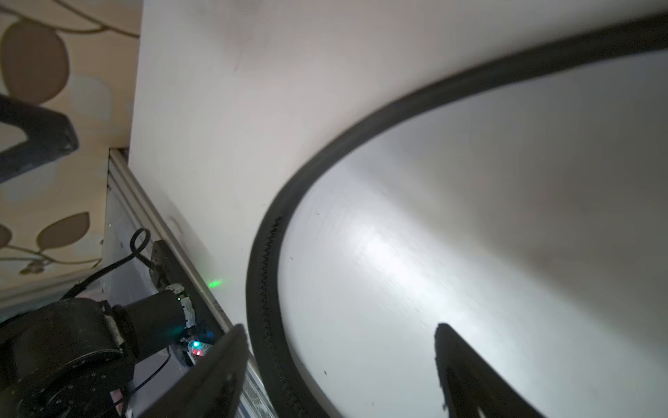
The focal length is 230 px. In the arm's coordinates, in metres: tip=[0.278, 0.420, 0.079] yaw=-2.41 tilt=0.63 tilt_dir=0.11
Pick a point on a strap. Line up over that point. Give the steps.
Strap: pixel (267, 317)
Where the gripper would land: (393, 276)
Offset right in the image ≈ -0.118 m
Offset up in the image ≈ -0.062 m
Image right, in the arm's axes = (cos(yaw), sin(yaw)) = (cos(-2.41), sin(-2.41)) = (-0.744, -0.668)
Image up, in the arm's axes = (-sin(yaw), cos(yaw)) = (0.668, -0.744)
Move = offset right × image right + offset up × image up = -0.118 × (-0.744, -0.668) + (-0.062) × (0.668, -0.744) = (0.046, 0.125) m
Goal = tip + move = (0.278, 0.420) + (0.046, 0.125) = (0.324, 0.545) m
Distance to move = √(0.046² + 0.125²) = 0.133 m
Lined up before the move (within 0.02 m)? 0.133 ≥ 0.02, so no
